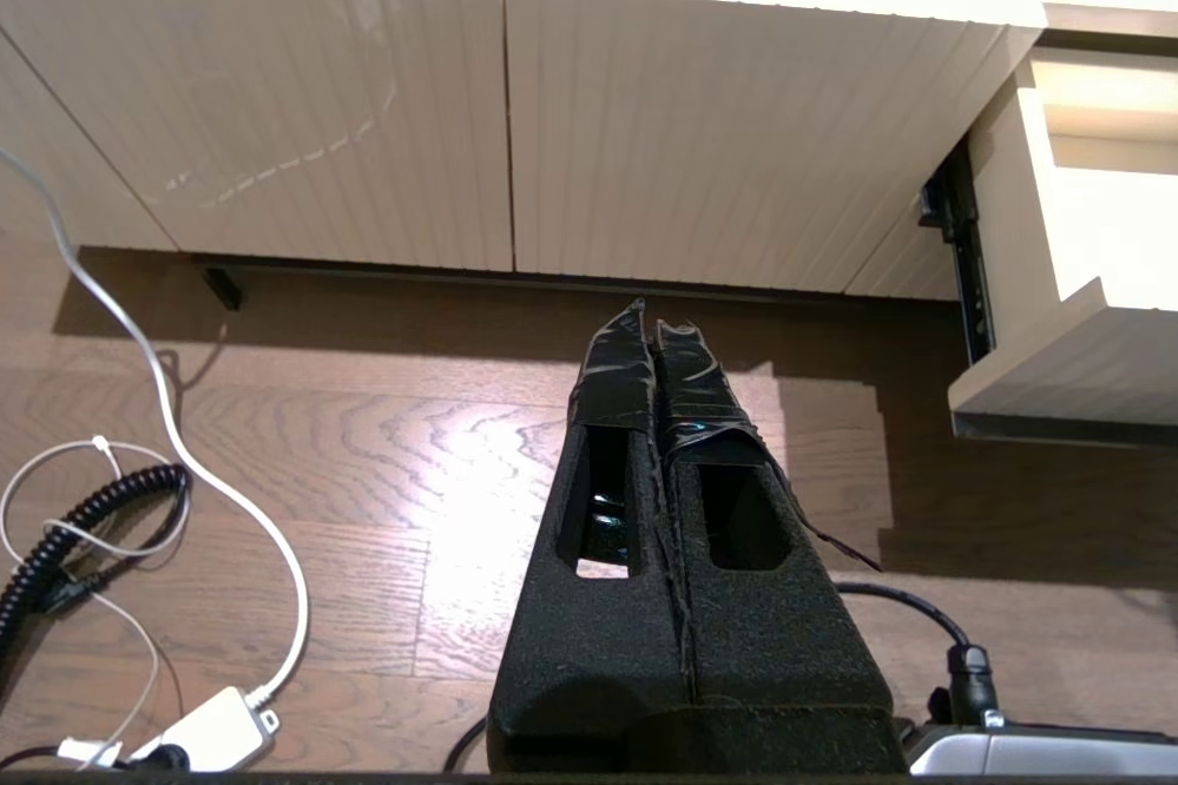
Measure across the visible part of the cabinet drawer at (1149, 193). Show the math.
Actual size ≈ 23.1 cm
Opposite edges: (1136, 423), (1158, 58)
Apparent size = √((1158 − 1136)² + (423 − 58)²) = 366 px
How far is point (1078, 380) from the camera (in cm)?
44.1
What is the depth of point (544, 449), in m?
0.784
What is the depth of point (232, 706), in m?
0.644
